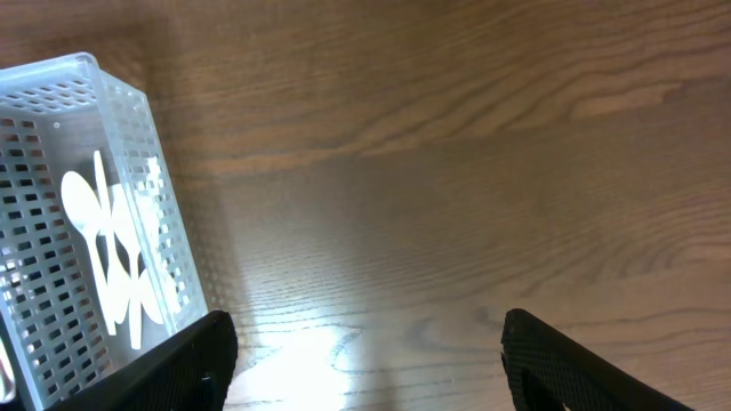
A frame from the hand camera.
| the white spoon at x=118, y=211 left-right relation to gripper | Left |
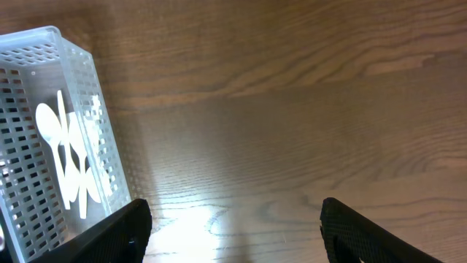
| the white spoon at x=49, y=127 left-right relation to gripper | Left |
